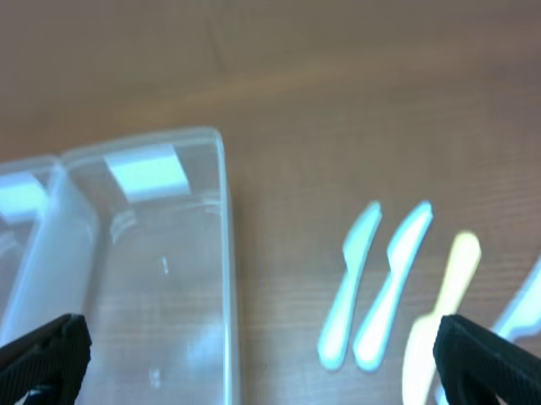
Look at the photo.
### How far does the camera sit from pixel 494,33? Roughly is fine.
54 cm or so.

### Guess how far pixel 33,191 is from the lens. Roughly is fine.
Around 41 cm.

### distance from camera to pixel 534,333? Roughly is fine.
Pixel 534,333 sits about 31 cm away.

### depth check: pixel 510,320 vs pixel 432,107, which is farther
Pixel 432,107 is more distant.

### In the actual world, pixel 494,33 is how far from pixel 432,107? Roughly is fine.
18 cm

